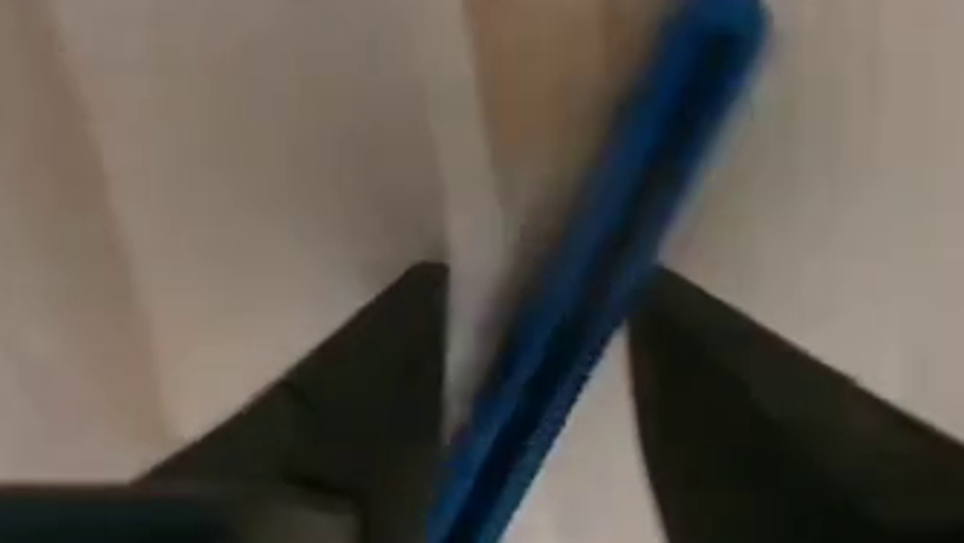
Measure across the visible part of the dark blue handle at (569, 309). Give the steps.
Physical size ≈ 1.1 cm
Endpoints: (529, 288), (611, 331)
Size in the image = √((611 - 529)² + (331 - 288)²) = 93 px
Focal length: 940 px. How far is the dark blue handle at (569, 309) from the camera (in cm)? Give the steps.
Distance from the camera = focal length · physical size / size in the image = 940 · 1.1 / 93 = 11.1 cm
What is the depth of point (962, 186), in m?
0.102
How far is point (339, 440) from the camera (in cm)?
6.4
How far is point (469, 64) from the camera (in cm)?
9.5
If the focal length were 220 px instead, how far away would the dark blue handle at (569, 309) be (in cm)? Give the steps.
Distance from the camera = focal length · physical size / size in the image = 220 · 1.1 / 93 = 2.6 cm
